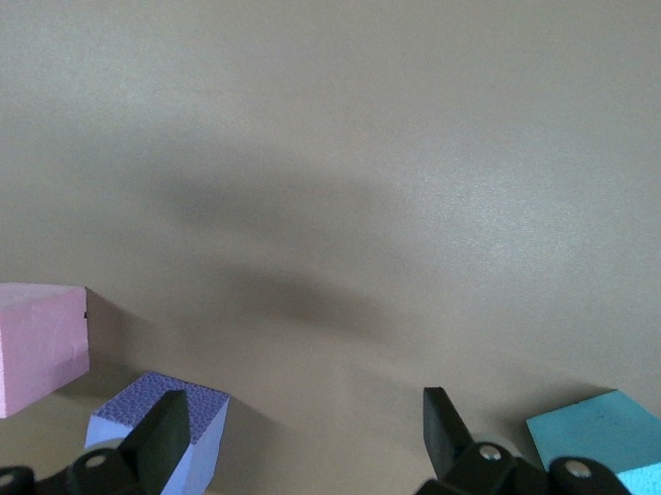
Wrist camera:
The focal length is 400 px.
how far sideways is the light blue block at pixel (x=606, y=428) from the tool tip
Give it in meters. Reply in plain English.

The side-to-side move that centers the gripper on the light blue block at pixel (x=606, y=428) is 0.162m to the right.

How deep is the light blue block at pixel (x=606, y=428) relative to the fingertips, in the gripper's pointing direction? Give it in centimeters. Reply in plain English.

Looking down the gripper's axis, the fingertips are behind the light blue block at pixel (x=606, y=428) by 4.7cm.

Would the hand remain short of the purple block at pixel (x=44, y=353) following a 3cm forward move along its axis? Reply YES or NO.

YES

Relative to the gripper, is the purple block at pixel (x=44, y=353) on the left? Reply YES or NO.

YES

